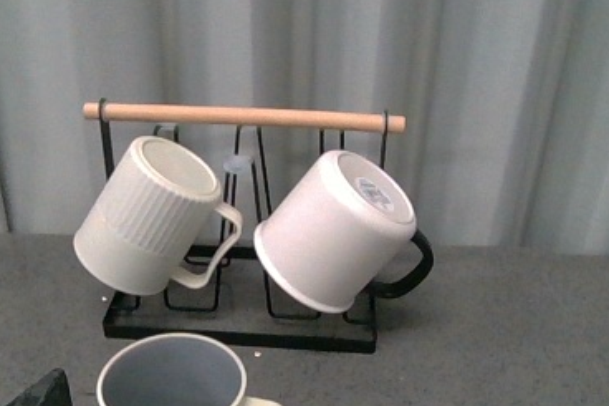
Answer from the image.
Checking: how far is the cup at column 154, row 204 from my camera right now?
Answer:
0.463m
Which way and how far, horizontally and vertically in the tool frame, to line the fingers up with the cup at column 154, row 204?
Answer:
left by 0.094m, down by 0.142m
